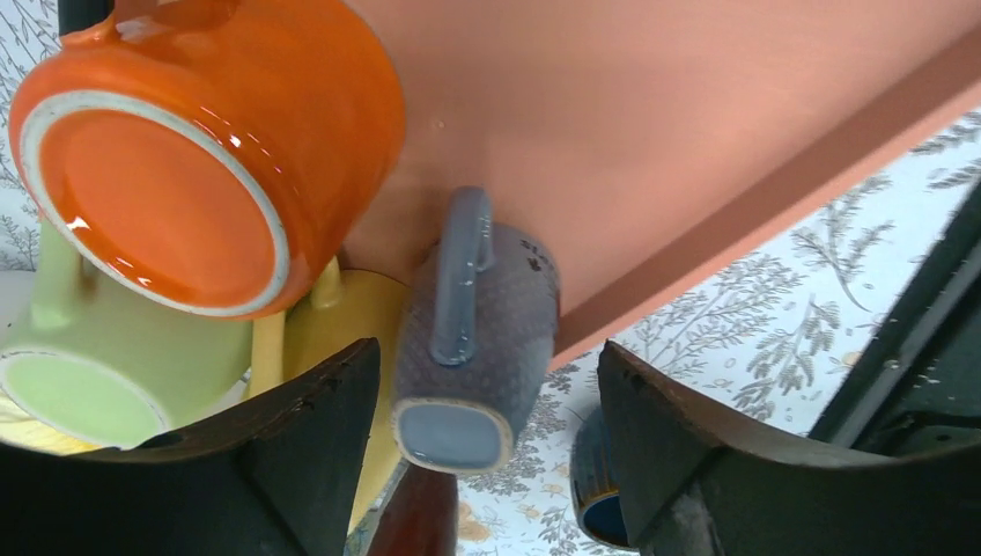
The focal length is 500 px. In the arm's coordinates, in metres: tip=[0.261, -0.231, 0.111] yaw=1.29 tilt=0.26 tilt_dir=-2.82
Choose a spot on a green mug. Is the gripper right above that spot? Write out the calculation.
Green mug: at (120, 365)
Where the gripper would land: (517, 210)
Gap right in the image ≈ -0.115 m
Gap up in the image ≈ -0.010 m
Image right, in the arm's axes = (cos(yaw), sin(yaw)) = (cos(1.29), sin(1.29)) = (0.277, 0.961)
Image up, in the arm's axes = (-sin(yaw), cos(yaw)) = (-0.961, 0.277)
Move = gap right × image right + gap up × image up = -0.115 × (0.277, 0.961) + (-0.010) × (-0.961, 0.277) = (-0.022, -0.113) m
Target = tip + move = (0.261, -0.231) + (-0.022, -0.113) = (0.239, -0.344) m
Distance to move = √((-0.022)² + (-0.113)²) = 0.115 m
Lined up (within 0.02 m)? 0.115 ≥ 0.02, so no
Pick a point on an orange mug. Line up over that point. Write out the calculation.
Orange mug: at (209, 116)
Where the gripper would land: (517, 210)
Gap right in the image ≈ -0.062 m
Gap up in the image ≈ 0.067 m
Image right, in the arm's axes = (cos(yaw), sin(yaw)) = (cos(1.29), sin(1.29)) = (0.277, 0.961)
Image up, in the arm's axes = (-sin(yaw), cos(yaw)) = (-0.961, 0.277)
Move = gap right × image right + gap up × image up = -0.062 × (0.277, 0.961) + 0.067 × (-0.961, 0.277) = (-0.082, -0.041) m
Target = tip + move = (0.261, -0.231) + (-0.082, -0.041) = (0.179, -0.272) m
Distance to move = √((-0.082)² + (-0.041)²) = 0.092 m
Lined up before the move (within 0.02 m)? 0.092 ≥ 0.02, so no
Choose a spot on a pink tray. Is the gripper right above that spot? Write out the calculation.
Pink tray: at (658, 124)
Where the gripper would land: (517, 210)
Gap right in the image ≈ 0.051 m
Gap up in the image ≈ 0.041 m
Image right, in the arm's axes = (cos(yaw), sin(yaw)) = (cos(1.29), sin(1.29)) = (0.277, 0.961)
Image up, in the arm's axes = (-sin(yaw), cos(yaw)) = (-0.961, 0.277)
Move = gap right × image right + gap up × image up = 0.051 × (0.277, 0.961) + 0.041 × (-0.961, 0.277) = (-0.025, 0.060) m
Target = tip + move = (0.261, -0.231) + (-0.025, 0.060) = (0.236, -0.171) m
Distance to move = √((-0.025)² + 0.060²) = 0.065 m
Lined up (within 0.02 m)? 0.065 ≥ 0.02, so no
